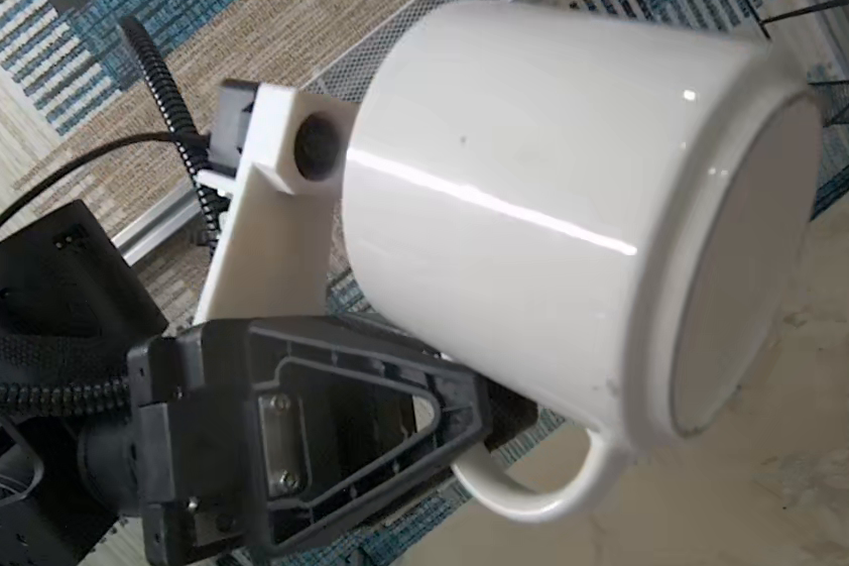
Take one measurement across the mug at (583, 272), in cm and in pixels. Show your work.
Real size ≈ 9.7 cm
Opposite edges: (346, 238), (784, 301)
Size in the image = √((784 − 346)² + (301 − 238)²) = 443 px
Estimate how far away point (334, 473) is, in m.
0.205
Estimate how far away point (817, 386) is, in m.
0.499
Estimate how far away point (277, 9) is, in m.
0.647
